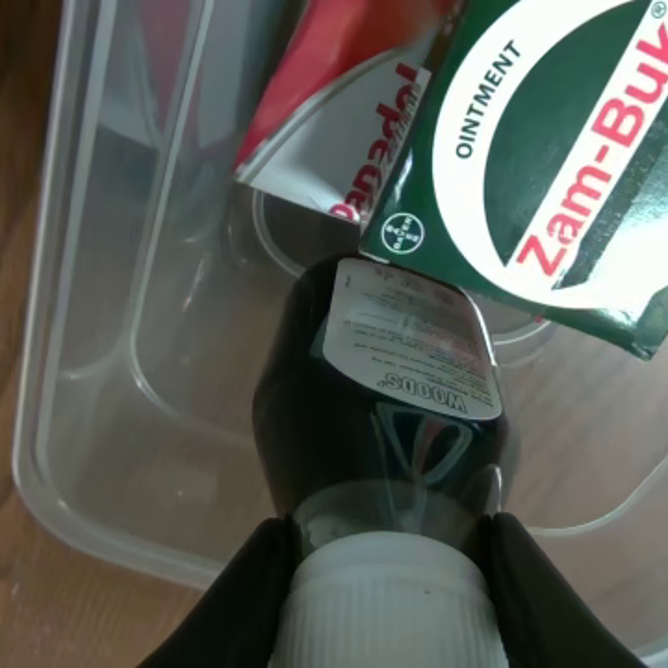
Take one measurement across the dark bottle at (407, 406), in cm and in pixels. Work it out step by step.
Real span ~ 4.6 cm
Edge pixels: (254, 408), (501, 406)
Apparent span = sqrt((501 - 254)**2 + (408 - 406)**2) = 247 px
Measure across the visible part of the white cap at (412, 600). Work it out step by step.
Real span ~ 2.6 cm
Edge pixels: (288, 600), (488, 600)
Apparent span = 488 - 288 = 200 px
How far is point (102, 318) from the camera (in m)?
0.198
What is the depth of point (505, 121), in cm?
9.8
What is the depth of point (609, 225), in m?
0.106
